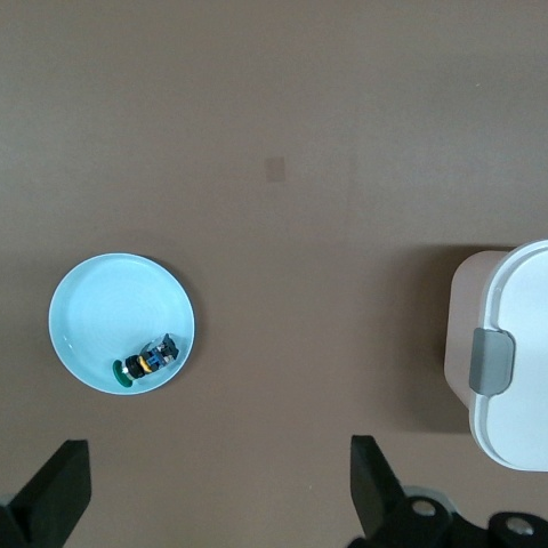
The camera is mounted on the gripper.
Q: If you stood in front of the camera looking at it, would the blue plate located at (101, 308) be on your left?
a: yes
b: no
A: b
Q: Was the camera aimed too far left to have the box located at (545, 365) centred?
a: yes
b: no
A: a
